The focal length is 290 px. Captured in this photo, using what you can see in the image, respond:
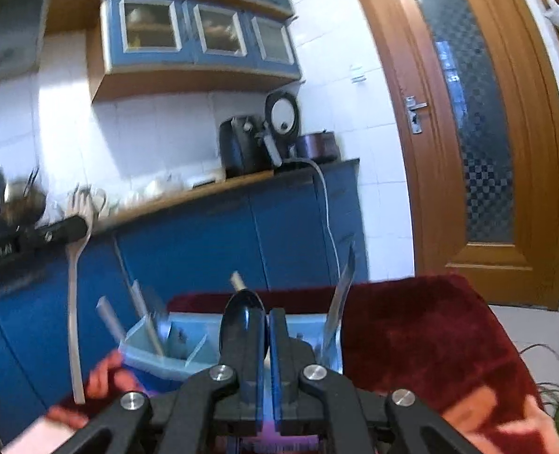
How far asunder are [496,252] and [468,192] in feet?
1.045

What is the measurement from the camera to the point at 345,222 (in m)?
1.430

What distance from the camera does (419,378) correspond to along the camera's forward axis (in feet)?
0.792

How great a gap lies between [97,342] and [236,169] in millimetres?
898

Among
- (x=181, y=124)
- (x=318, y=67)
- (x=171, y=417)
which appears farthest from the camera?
(x=318, y=67)

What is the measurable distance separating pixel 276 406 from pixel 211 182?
1108 mm

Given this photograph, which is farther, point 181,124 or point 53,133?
point 181,124

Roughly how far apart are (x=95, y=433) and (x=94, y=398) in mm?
351

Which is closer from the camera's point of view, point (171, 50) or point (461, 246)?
point (171, 50)

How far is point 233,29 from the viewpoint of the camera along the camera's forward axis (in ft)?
3.814

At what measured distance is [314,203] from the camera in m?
1.246

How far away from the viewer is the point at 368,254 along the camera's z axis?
160.7cm

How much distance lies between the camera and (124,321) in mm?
654

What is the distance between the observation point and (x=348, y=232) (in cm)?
145.7

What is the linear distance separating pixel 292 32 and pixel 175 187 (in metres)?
1.198

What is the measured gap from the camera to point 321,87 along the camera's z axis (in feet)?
4.869

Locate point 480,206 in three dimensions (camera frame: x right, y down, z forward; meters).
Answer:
(0.940, -0.110, 1.100)

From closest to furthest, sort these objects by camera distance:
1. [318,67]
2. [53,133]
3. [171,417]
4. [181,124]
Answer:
[171,417] < [53,133] < [181,124] < [318,67]

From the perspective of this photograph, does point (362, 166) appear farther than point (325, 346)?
Yes

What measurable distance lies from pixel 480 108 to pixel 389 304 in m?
1.131

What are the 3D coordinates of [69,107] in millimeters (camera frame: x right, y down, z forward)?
(-883, -531, 906)

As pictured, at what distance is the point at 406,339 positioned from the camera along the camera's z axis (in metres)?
0.310

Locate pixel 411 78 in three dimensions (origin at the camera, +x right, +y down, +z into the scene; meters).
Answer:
(0.630, -0.708, 1.128)
